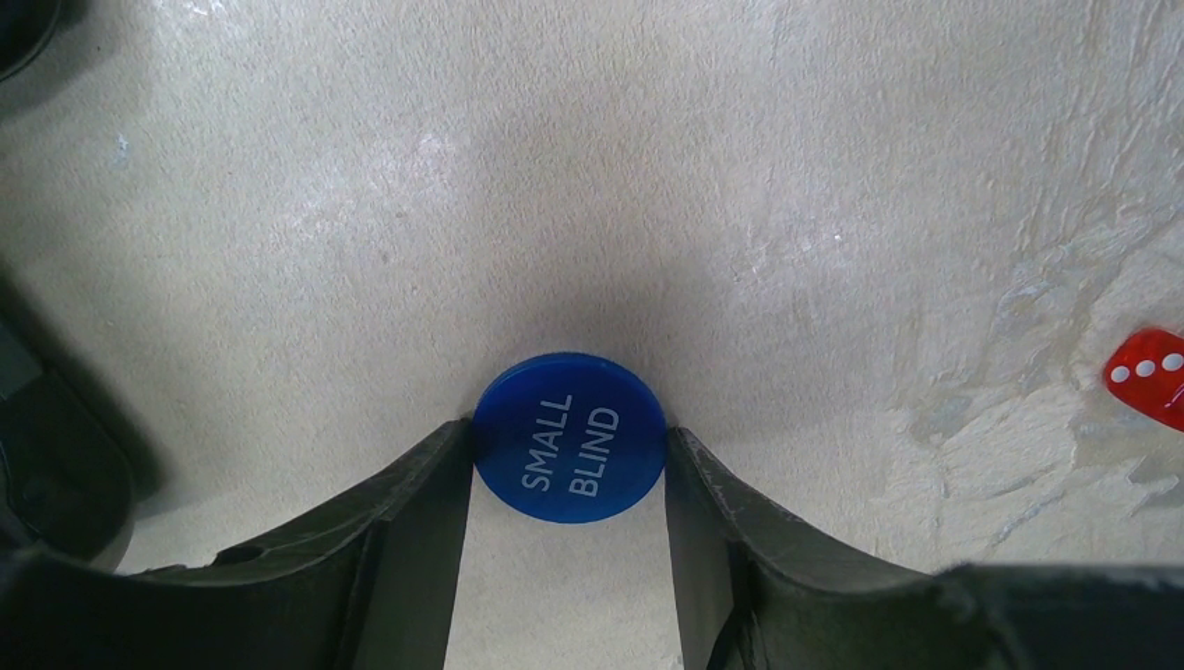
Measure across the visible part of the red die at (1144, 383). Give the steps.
Actual span ≈ 1.9 cm
Endpoints: (1144, 330), (1144, 413)
Apparent span = 413 - 330 = 83 px
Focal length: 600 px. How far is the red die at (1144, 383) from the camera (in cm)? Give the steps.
Depth = focal length × actual span / apparent span = 600 × 1.9 / 83 = 13.7 cm
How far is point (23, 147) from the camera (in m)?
0.12
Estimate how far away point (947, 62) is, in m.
0.12
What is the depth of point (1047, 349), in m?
0.14
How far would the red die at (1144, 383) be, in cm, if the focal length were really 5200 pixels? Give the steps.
Depth = focal length × actual span / apparent span = 5200 × 1.9 / 83 = 119.0 cm
